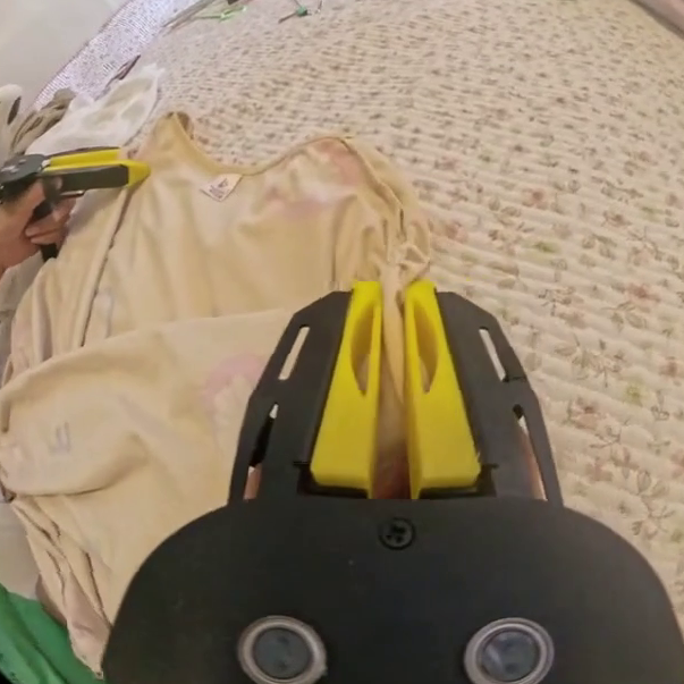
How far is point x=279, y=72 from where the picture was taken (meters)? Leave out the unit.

0.309

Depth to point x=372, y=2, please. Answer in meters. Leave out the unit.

0.325

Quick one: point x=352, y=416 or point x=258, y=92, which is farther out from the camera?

point x=258, y=92

